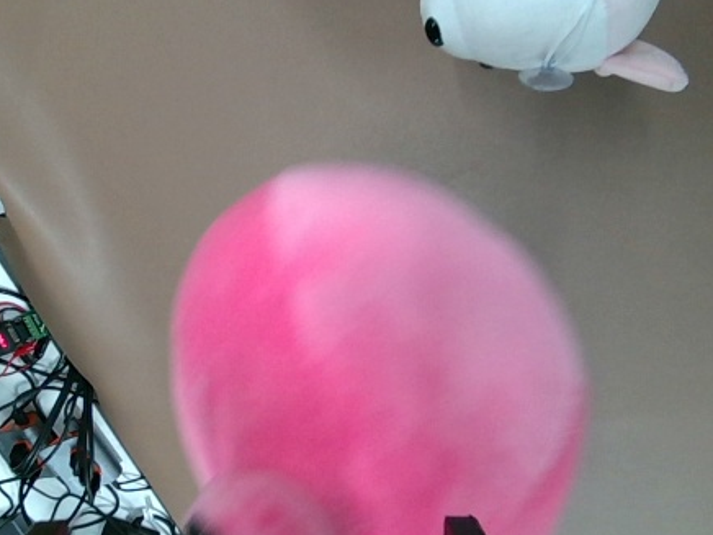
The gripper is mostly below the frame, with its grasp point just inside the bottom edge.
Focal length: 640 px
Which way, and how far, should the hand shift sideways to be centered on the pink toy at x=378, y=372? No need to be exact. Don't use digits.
forty-three millimetres to the right
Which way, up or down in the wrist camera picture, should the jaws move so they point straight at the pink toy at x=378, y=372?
up
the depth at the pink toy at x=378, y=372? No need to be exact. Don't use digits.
two hundred fifty-five millimetres
